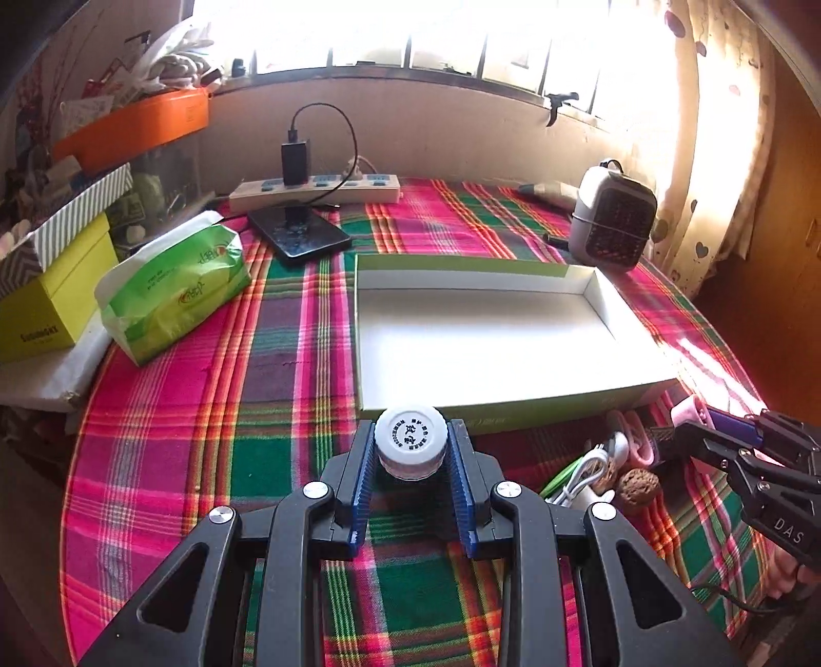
[INFO] the white bottle cap located at [411, 434] est. width (millimeters): 25
[INFO] the black phone located at [300, 237] or the green tissue pack located at [163, 290] farther away: black phone
[INFO] the green tissue pack located at [163, 290] to the black phone located at [300, 237] straight line (millimeters): 160
